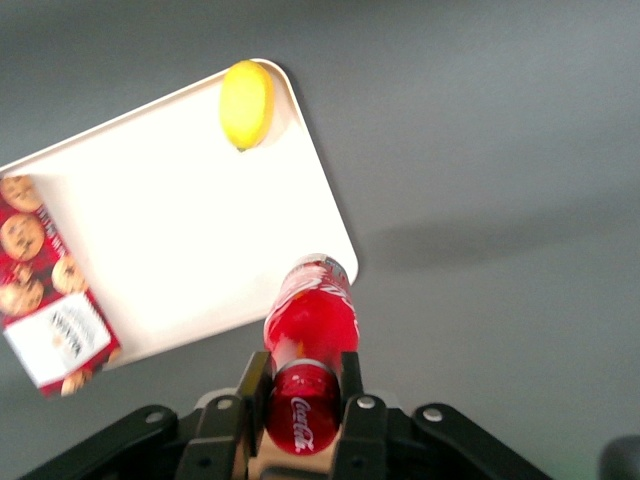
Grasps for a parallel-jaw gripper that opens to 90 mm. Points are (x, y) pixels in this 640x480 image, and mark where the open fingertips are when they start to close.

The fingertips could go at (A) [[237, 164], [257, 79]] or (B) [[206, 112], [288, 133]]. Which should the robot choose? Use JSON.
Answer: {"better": "B", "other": "finger_hits_object"}

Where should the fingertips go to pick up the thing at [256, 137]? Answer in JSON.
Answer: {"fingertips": [[216, 105], [283, 115]]}

